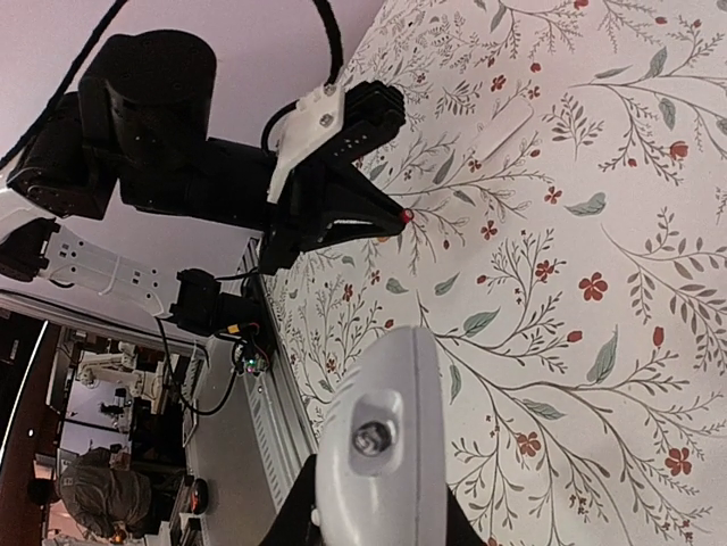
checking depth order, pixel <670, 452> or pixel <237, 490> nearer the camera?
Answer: pixel <670, 452>
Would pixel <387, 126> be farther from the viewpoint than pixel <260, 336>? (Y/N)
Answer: N
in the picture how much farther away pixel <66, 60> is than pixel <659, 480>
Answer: 32.5 cm
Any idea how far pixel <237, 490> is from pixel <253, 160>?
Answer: 50.9 cm
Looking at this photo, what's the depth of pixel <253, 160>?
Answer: 23.4 cm
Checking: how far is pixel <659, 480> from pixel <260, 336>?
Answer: 51.4 cm
